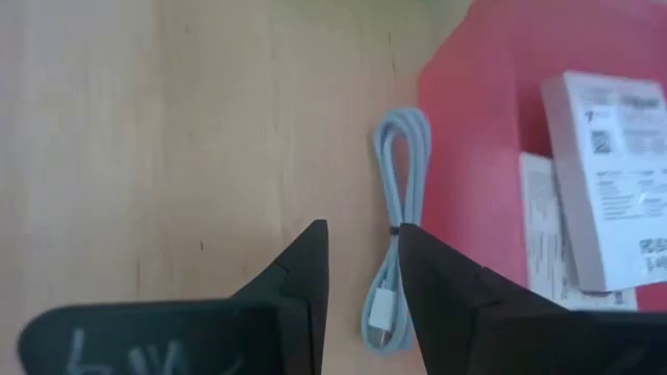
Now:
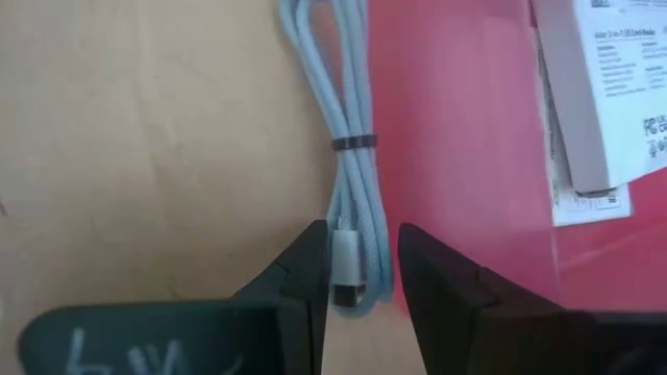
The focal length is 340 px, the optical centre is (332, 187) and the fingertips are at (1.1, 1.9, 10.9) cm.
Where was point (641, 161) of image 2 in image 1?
[639, 273]
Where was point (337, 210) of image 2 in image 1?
[383, 276]
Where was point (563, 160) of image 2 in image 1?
[572, 264]
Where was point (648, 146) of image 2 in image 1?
[646, 261]
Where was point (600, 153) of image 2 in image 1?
[600, 262]
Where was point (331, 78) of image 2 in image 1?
[398, 184]
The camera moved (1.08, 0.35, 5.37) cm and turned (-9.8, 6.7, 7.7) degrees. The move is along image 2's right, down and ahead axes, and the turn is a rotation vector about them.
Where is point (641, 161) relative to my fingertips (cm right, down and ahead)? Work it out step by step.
Same point in image 1: (639, 273)
Lens distortion: small
Without the rotation = (639, 273) rotated by (9.8, -6.7, -7.7) degrees = (573, 174)
Parallax in x = 573 − 641 = -68 px
Pixels from centre = 573 − 332 = 241 px
Depth = (focal length × move right − pixels from centre × move ahead) / parallax = (340 × 1.08 − 241 × 5.37) / (-68) = (367.2 − 1294.17) / (-68) = -926.97 / (-68) = 13.6 cm
Right of the camera = (x − centre x) × depth / focal length = (641 − 332) × 13.6 / 340 = 12.4 cm
Down from the camera = (y − centre y) × depth / focal length = (161 − 187) × 13.6 / 340 = -1.0 cm
From the fingertips = (right, down, depth) − fingertips = (12.4, -1.0, 13.6) − (1.1, 1.9, 10.9) = (11.3, -2.9, 2.7) cm
Between the fingers? no
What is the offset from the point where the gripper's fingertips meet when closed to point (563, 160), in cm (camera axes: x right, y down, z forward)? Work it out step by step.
Same point in image 1: (572, 264)
Lens distortion: small
Without the rotation = (572, 264) rotated by (9.8, -6.7, -7.7) degrees = (517, 174)
Parallax in x = 517 − 563 = -46 px
Pixels from centre = 517 − 332 = 185 px
Depth = (focal length × move right − pixels from centre × move ahead) / parallax = (340 × 1.08 − 185 × 5.37) / (-46) = (367.2 − 993.45) / (-46) = -626.25 / (-46) = 13.6 cm
Right of the camera = (x − centre x) × depth / focal length = (563 − 332) × 13.6 / 340 = 9.2 cm
Down from the camera = (y − centre y) × depth / focal length = (160 − 187) × 13.6 / 340 = -1.1 cm
From the fingertips = (right, down, depth) − fingertips = (9.2, -1.1, 13.6) − (1.1, 1.9, 10.9) = (8.1, -3.0, 2.7) cm
Between the fingers? no
